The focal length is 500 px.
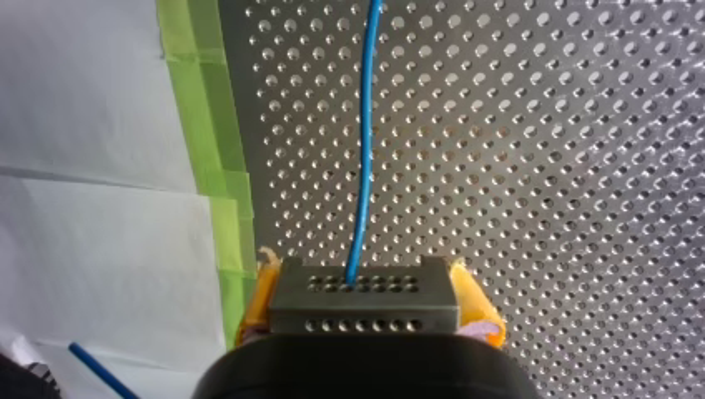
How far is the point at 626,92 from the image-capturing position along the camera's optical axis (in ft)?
1.177

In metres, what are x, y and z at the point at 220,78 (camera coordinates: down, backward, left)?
(-0.108, -0.402, 0.108)

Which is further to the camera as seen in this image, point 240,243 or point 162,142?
point 240,243

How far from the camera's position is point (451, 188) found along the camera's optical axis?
0.415 meters

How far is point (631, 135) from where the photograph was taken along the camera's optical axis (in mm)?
372

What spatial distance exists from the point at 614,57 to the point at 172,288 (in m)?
0.452

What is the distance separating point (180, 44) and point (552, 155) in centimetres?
30.4

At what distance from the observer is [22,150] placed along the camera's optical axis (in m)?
0.477

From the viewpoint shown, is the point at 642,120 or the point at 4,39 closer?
the point at 642,120

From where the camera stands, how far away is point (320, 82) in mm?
391

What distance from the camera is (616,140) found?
37.6 cm

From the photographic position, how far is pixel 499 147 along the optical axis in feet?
1.286

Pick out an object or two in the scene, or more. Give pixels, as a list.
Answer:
- connector (363,315)

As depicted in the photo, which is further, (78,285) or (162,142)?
(78,285)

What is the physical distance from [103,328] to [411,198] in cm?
40.5

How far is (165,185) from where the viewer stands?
1.507ft

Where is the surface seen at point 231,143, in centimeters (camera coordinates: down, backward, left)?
(-5.9, -42.7, 10.5)

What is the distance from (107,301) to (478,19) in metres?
0.479
